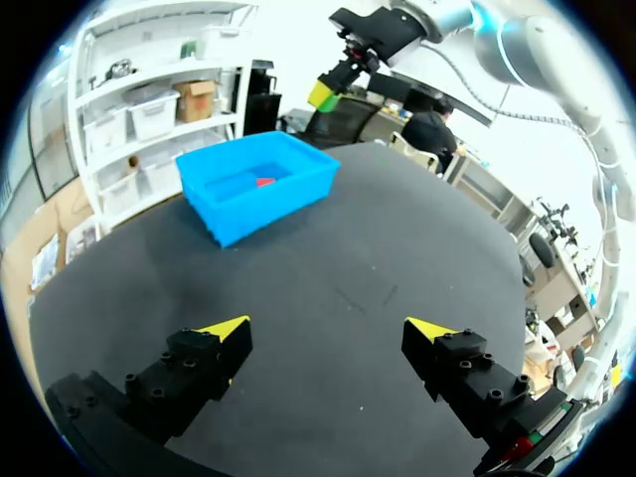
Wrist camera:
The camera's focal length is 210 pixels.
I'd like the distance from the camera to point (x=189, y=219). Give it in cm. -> 26.4 centimetres
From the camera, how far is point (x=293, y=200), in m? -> 0.308 metres
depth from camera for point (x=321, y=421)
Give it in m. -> 0.142 metres
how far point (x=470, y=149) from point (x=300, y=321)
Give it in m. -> 2.857 metres
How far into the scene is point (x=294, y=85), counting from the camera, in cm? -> 170.6 centimetres
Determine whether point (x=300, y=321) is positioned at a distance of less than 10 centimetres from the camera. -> no
